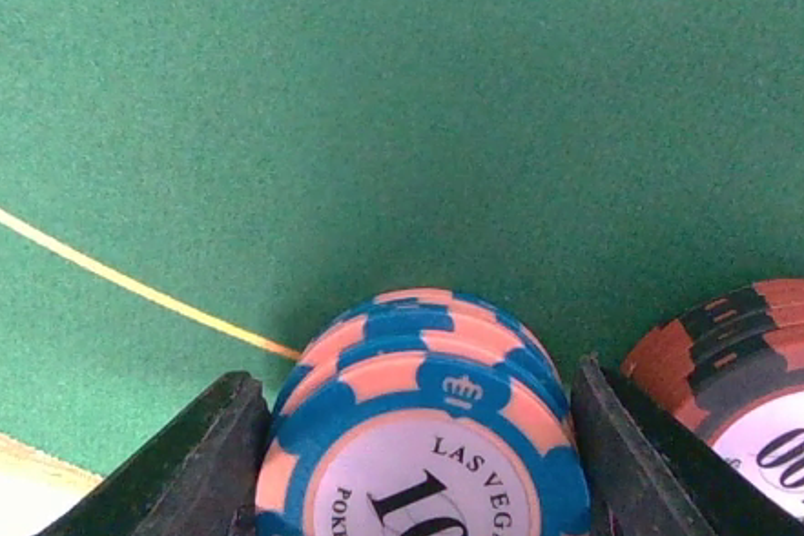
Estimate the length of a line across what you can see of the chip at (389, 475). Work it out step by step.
Actual size: about 3.8 cm
Edge pixels: (259, 475), (582, 475)
Apparent size = 582 - 259 = 323 px
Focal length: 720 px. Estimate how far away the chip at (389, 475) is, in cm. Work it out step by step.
Distance from the camera = focal length * actual size / apparent size = 720 * 3.8 / 323 = 8.5 cm
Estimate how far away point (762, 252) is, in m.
0.094
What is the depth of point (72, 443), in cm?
11.0
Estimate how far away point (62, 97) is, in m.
0.087
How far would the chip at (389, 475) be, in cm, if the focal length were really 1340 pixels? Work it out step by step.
Distance from the camera = focal length * actual size / apparent size = 1340 * 3.8 / 323 = 15.8 cm
